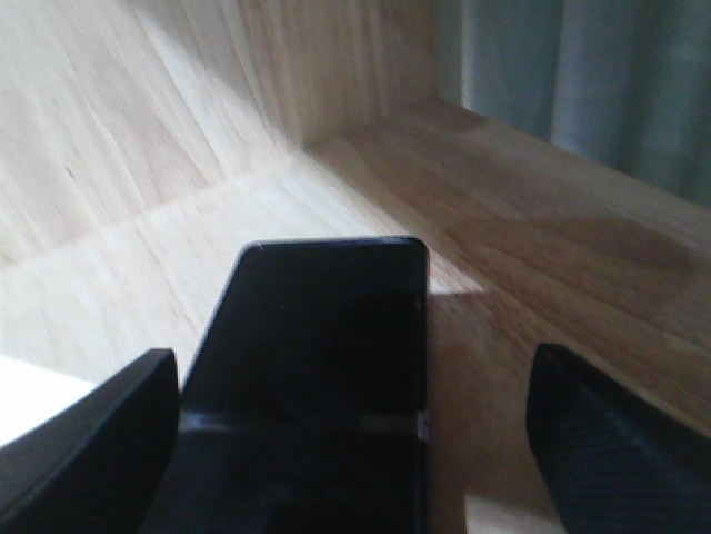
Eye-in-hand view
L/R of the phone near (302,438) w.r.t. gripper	left
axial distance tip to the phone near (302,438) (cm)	2
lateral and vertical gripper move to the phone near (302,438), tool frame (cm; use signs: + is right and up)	(-1, -3)
